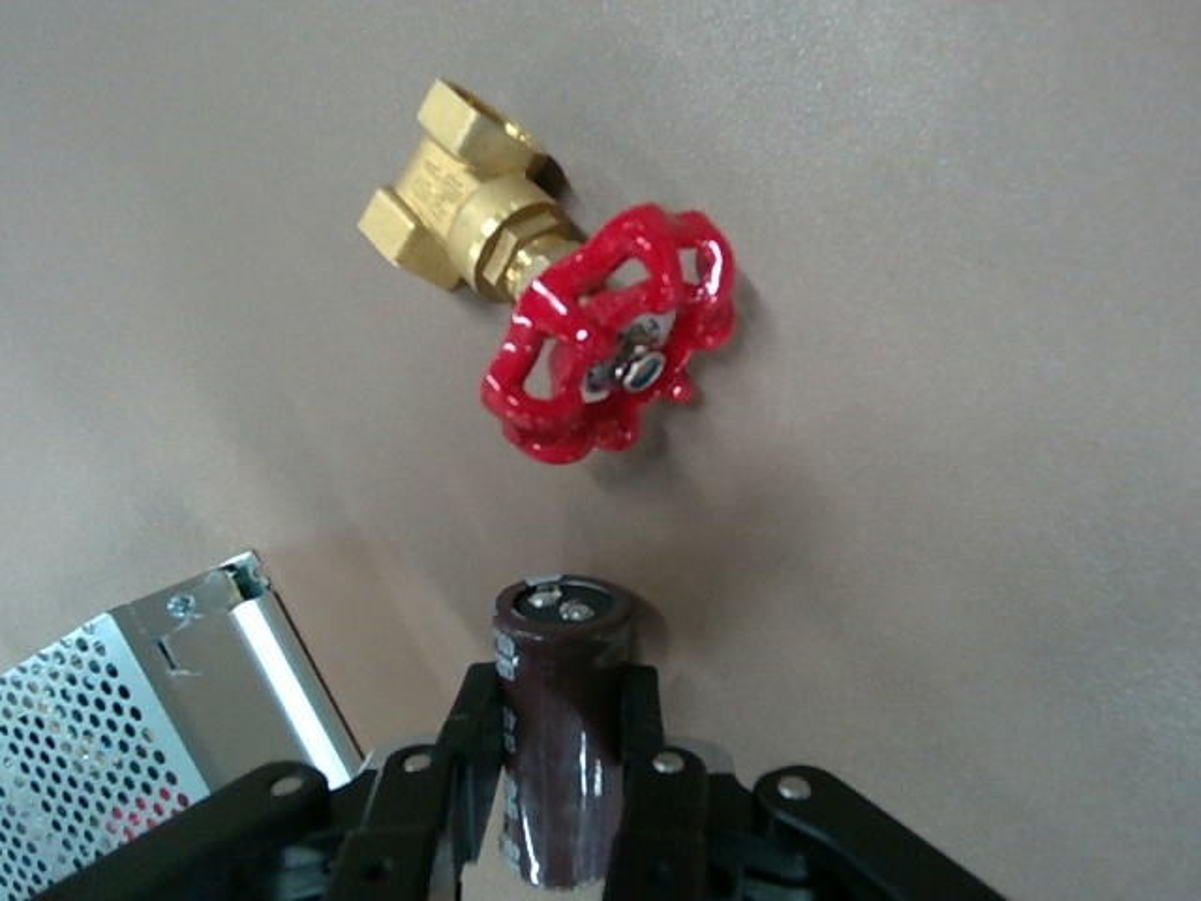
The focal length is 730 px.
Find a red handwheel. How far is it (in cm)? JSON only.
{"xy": [623, 348], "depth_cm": 12.4}
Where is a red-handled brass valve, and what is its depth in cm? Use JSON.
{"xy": [464, 216], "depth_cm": 13.6}
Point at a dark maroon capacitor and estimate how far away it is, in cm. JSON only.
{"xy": [560, 624], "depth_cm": 14.6}
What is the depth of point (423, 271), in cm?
14.7
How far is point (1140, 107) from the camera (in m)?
0.119
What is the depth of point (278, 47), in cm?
17.1
